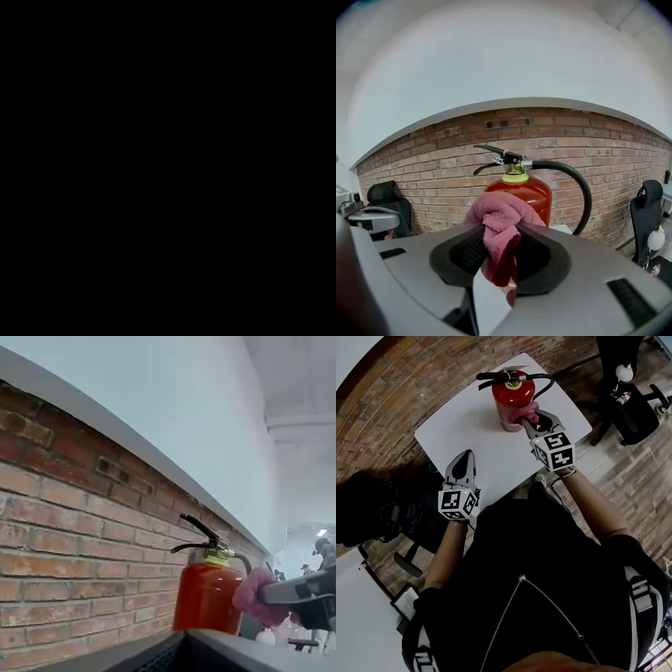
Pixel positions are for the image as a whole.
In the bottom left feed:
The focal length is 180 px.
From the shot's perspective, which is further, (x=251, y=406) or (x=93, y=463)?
(x=251, y=406)

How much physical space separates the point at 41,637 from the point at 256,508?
1.514 metres

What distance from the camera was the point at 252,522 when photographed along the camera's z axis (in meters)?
1.281

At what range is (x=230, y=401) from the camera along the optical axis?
2.942 ft

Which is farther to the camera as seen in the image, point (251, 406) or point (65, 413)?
point (251, 406)

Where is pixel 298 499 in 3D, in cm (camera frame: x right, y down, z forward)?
(238.9, -17.4, 281.4)

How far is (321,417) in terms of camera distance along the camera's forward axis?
155.2cm

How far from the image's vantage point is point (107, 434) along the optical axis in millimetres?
452

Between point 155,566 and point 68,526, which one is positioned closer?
point 68,526

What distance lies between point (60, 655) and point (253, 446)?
5.251 ft

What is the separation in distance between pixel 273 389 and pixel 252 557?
2016mm

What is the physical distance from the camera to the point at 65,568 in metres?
0.399

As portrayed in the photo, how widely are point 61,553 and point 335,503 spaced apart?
380.3 cm

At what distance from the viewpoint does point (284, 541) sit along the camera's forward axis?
11.191 feet

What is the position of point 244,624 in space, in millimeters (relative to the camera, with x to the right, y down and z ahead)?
(502, 783, 914)

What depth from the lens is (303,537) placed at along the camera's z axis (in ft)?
10.914

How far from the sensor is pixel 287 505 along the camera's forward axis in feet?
9.784
